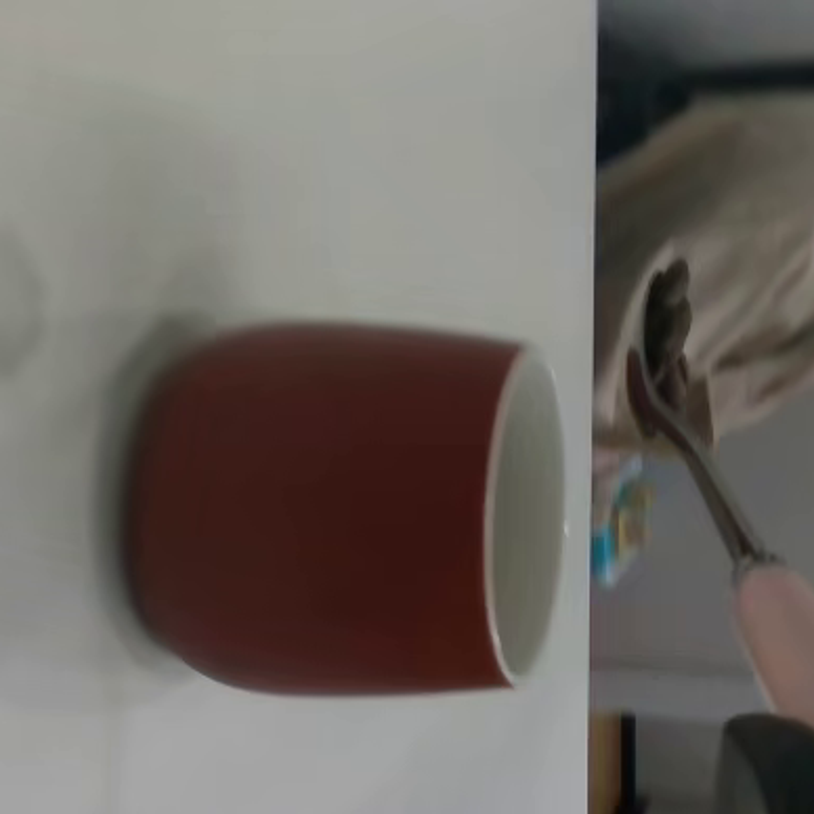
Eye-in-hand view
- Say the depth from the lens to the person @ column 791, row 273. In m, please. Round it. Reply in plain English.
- The person @ column 791, row 273 is at a depth of 1.21 m.
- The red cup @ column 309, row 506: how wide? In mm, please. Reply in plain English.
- The real width of the red cup @ column 309, row 506 is roughly 108 mm.
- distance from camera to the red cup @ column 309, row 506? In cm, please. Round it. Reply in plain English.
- In this image, the depth of the red cup @ column 309, row 506 is roughly 27 cm.
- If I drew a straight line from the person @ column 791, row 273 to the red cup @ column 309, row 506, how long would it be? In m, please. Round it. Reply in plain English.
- Straight-line distance, the person @ column 791, row 273 to the red cup @ column 309, row 506: 1.04 m.
